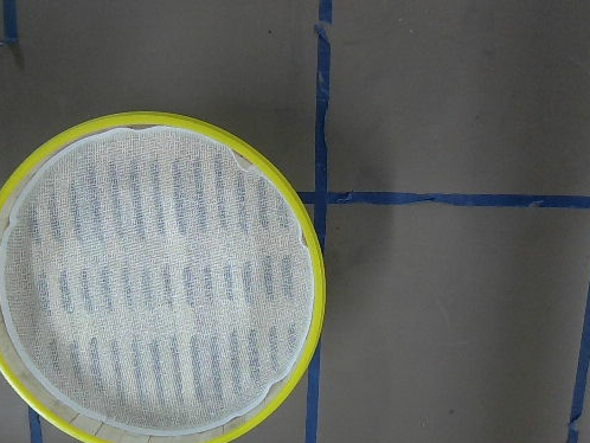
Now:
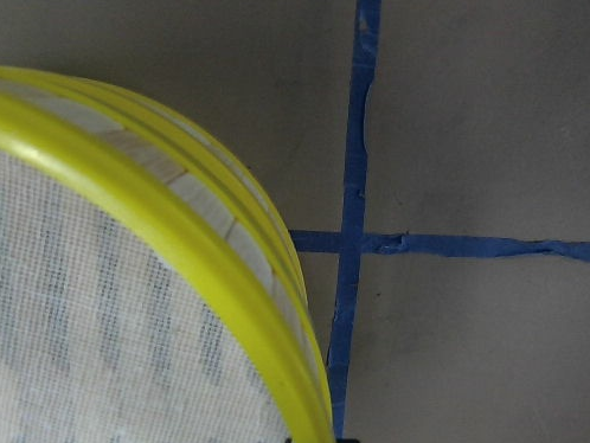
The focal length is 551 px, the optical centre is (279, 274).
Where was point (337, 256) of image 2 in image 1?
[313, 205]
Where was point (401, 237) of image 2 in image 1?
[348, 193]
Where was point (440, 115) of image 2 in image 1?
[365, 124]
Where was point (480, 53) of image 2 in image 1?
[385, 91]
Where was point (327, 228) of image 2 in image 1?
[307, 189]
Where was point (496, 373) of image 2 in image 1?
[411, 275]
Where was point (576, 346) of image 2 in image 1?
[457, 257]
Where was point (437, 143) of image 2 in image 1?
[365, 140]
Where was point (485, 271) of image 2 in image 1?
[398, 212]
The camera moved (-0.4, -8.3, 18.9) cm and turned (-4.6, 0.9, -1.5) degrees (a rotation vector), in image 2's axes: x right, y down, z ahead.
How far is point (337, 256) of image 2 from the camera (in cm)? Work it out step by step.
Same point in image 1: (313, 205)
Lens distortion: small
Corrected for the turn = (313, 205) rotated by (4.6, -0.9, 1.5) degrees = (307, 160)
Parallax in y = 160 - 256 = -96 px
Pixels from centre = 160 - 274 = -114 px
Depth = (focal length * move down - pixels from centre * move ahead) / parallax = (551 * (-8.3) - (-114) * 18.9) / (-96) = (-4573.3 - (-2154.6)) / (-96) = -2418.7 / (-96) = 25.2 cm
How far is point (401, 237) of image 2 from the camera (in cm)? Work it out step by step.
Same point in image 1: (348, 193)
Lens distortion: small
Corrected for the turn = (348, 193) rotated by (4.6, -0.9, 1.5) degrees = (343, 149)
Parallax in y = 149 - 237 = -88 px
Pixels from centre = 149 - 274 = -125 px
Depth = (focal length * move down - pixels from centre * move ahead) / parallax = (551 * (-8.3) - (-125) * 18.9) / (-88) = (-4573.3 - (-2362.5)) / (-88) = -2210.8 / (-88) = 25.1 cm
